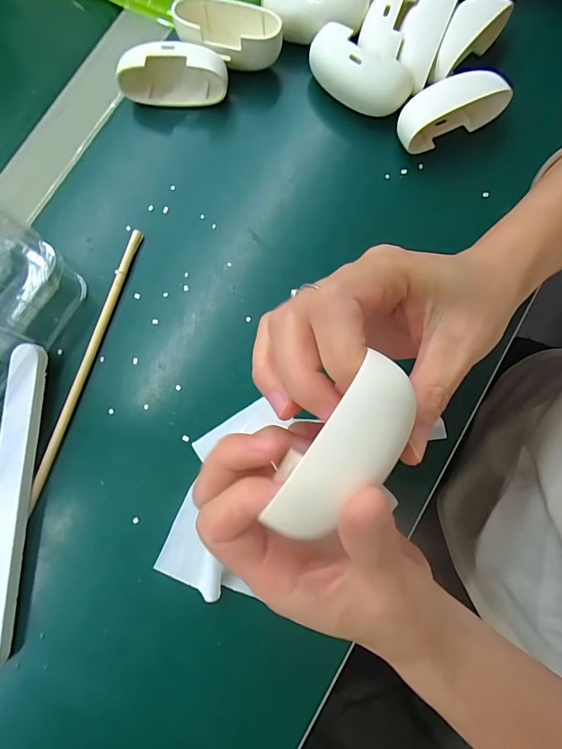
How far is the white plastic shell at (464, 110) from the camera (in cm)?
24.5
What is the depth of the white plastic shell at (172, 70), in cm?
25.2
